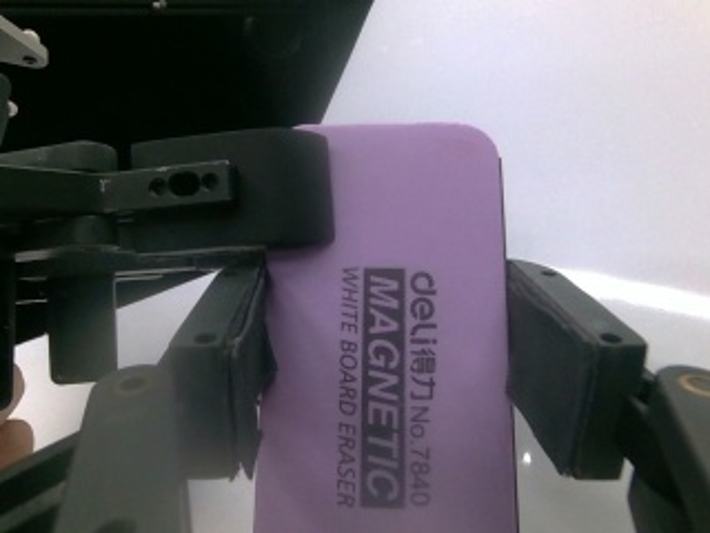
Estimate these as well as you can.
Compute the norm of the vector from the surface at column 475, row 236 to the eraser @ column 393, row 367. Round it. Don't use digits.
=> one inch
Please give distance of the surface at column 644, row 471 from the surface at column 280, row 245. Round it. Don't use digits.
=> three inches
How far away from the viewer does the surface at column 398, row 243 sit? Round it. Don't use digits.
=> three inches
Give an estimate of the distance between the surface at column 222, row 436 and the surface at column 549, row 36. Round it. Don't use digits.
=> nine inches
If I'm looking through this camera, how far away is the eraser @ column 393, row 367? Round it. Don't use digits.
=> three inches
